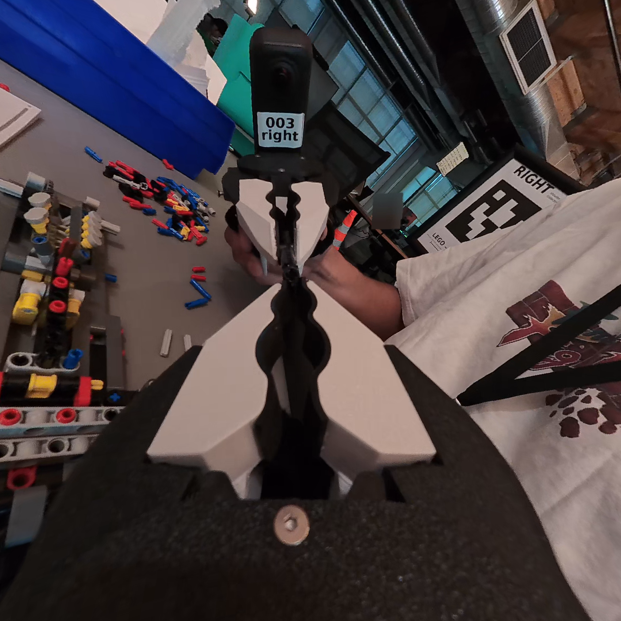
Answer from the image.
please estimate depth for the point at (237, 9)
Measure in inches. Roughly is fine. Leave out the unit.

200

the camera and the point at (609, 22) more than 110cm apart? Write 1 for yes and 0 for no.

1

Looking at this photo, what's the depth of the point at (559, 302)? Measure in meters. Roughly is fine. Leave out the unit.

0.29

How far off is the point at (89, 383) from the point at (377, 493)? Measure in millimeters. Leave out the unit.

127

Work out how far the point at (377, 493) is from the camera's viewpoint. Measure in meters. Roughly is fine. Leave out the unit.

0.06

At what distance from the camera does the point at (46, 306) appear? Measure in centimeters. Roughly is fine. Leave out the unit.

13

